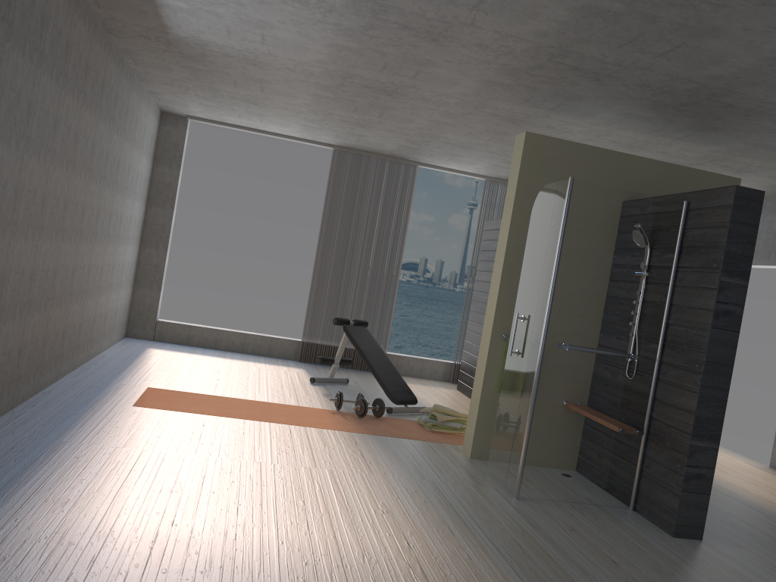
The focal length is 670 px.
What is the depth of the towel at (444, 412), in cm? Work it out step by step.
Endpoints: (420, 410), (465, 423)
Physical span ≈ 41.5 cm
Span in the image = √((465 - 420)² + (423 - 410)²) = 47 px
Distance = focal length · physical span / span in the image = 670 · 41.5 / 47 = 591.6 cm
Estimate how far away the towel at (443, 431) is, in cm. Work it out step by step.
Endpoints: (426, 428), (465, 430)
Physical span ≈ 34.7 cm
Span in the image = √((465 - 426)² + (430 - 428)²) = 39 px
Distance = focal length · physical span / span in the image = 670 · 34.7 / 39 = 596.1 cm
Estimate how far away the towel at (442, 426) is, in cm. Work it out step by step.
Endpoints: (417, 419), (464, 431)
Physical span ≈ 43.1 cm
Span in the image = √((464 - 417)² + (431 - 419)²) = 49 px
Distance = focal length · physical span / span in the image = 670 · 43.1 / 49 = 589.3 cm
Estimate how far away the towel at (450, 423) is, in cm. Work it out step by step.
Endpoints: (418, 419), (465, 426)
Physical span ≈ 42.1 cm
Span in the image = √((465 - 418)² + (426 - 419)²) = 48 px
Distance = focal length · physical span / span in the image = 670 · 42.1 / 48 = 587.6 cm
